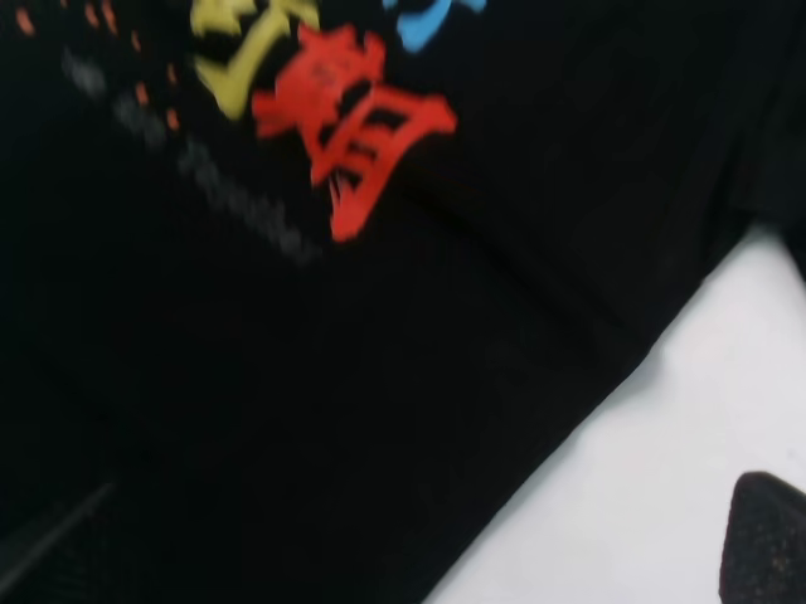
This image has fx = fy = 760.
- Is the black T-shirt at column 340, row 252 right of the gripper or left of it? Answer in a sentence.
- Measured against the claw, the black T-shirt at column 340, row 252 lies left.
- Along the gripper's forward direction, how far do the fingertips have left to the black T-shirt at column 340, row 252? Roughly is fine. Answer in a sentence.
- Depth-wise, along the approach, the black T-shirt at column 340, row 252 lies in front of the fingers by 18 cm.
